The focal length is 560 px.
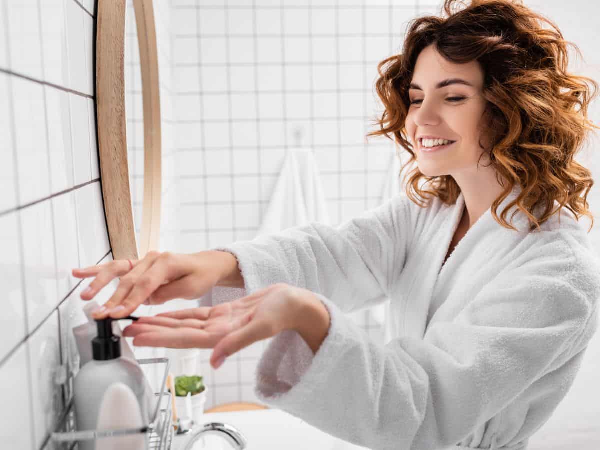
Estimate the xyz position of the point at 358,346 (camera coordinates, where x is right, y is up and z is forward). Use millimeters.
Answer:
(68, -140, 651)

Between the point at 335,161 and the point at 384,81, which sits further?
the point at 335,161

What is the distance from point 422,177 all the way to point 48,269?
3.04ft

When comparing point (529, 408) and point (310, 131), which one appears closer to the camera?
point (529, 408)

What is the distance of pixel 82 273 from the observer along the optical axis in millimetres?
614

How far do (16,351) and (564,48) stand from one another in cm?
100

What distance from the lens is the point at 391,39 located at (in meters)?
2.23

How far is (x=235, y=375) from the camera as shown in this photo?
7.39 feet

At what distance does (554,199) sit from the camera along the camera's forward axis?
3.27ft

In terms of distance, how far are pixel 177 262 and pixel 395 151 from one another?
1.66 metres

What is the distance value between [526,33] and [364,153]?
4.19 feet

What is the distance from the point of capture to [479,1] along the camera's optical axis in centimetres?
104

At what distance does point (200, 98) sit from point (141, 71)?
3.09 feet

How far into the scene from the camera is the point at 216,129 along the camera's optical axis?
2.18 meters

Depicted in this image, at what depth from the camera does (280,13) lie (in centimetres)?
215

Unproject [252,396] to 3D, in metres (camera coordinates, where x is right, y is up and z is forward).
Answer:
(-0.19, -0.69, 2.25)

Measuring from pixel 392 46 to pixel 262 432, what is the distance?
1522 mm

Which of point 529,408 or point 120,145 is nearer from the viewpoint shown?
point 120,145

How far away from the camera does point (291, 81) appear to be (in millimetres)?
2195

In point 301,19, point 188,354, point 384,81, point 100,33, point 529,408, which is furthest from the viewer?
point 301,19

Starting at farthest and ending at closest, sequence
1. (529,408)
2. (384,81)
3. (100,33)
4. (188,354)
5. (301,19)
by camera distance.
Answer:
(301,19) > (188,354) > (384,81) > (529,408) > (100,33)

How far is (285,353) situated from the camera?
637mm

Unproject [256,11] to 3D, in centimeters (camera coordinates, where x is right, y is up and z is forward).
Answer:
(-16, 81, 213)
